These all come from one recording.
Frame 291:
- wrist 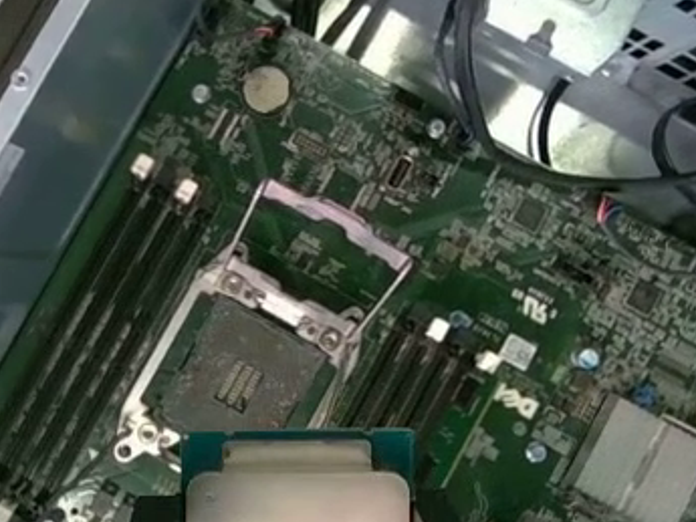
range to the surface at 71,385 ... 12.7 inches.
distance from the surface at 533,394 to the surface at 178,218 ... 6.5 inches.
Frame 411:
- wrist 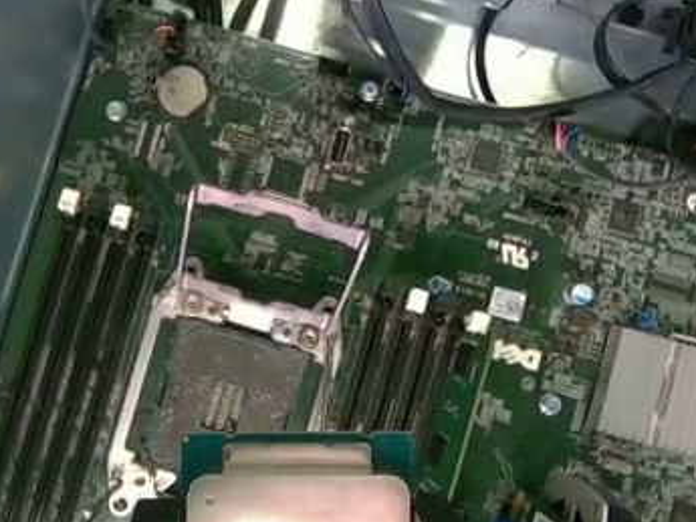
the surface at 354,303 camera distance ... 12.4 inches.
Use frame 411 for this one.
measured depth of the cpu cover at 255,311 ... 12.0 inches.
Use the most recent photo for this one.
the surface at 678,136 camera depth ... 13.1 inches.
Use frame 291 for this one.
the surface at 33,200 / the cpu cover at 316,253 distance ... 4.9 inches.
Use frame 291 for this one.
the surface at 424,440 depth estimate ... 13.1 inches.
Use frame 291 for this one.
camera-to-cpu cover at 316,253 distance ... 13.3 inches.
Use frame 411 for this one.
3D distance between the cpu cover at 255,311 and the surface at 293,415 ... 1.7 inches.
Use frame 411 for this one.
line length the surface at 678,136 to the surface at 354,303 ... 5.8 inches.
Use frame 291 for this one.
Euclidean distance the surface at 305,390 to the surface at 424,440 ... 2.0 inches.
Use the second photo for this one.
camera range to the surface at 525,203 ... 12.8 inches.
